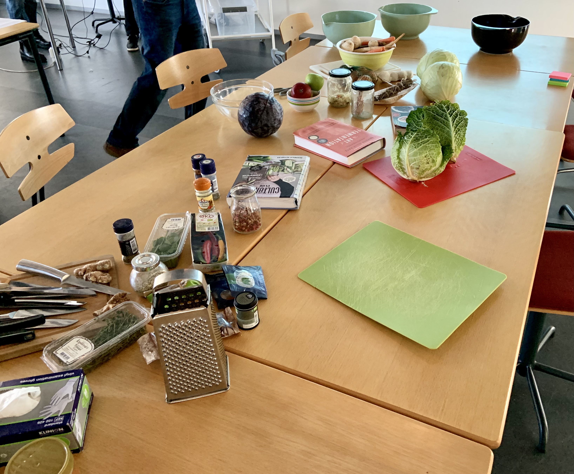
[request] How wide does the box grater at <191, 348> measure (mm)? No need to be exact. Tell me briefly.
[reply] 105 millimetres
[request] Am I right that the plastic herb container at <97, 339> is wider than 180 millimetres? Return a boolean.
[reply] false
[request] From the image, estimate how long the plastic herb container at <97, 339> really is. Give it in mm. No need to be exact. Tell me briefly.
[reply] Around 205 millimetres, longest side.
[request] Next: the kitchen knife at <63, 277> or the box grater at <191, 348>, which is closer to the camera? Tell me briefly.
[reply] The nearer one is the box grater.
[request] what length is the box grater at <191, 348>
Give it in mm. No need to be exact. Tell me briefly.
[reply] I make the box grater at <191, 348> about 209 millimetres.
